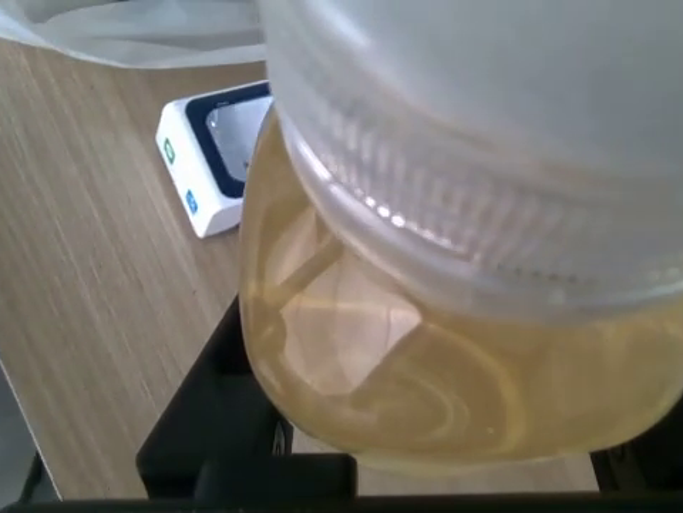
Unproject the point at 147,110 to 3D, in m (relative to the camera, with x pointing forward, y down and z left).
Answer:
(0.406, -0.123, 0.162)

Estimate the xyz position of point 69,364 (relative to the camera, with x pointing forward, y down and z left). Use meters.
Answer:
(0.330, 0.073, 0.183)

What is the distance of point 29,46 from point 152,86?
8.9 centimetres

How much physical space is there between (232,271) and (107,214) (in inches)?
3.99

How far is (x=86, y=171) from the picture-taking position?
0.372 meters

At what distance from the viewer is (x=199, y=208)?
1.179 ft

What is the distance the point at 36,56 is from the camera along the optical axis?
38.4cm

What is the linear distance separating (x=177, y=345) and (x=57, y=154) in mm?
170

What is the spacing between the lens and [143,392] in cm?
34.1

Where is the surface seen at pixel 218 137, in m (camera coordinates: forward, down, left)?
(0.358, -0.089, 0.091)

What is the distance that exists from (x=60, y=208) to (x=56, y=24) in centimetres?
14.0

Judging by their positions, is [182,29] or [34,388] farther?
[182,29]

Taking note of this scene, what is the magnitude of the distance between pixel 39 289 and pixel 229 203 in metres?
0.141

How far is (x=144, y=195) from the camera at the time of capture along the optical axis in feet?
1.261

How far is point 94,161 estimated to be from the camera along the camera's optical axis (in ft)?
1.238

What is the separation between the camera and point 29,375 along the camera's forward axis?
1.050 ft

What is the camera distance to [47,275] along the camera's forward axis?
34.2cm

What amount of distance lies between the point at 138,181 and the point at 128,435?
0.191m

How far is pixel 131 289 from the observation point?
35.9 cm

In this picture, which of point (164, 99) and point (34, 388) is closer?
point (34, 388)
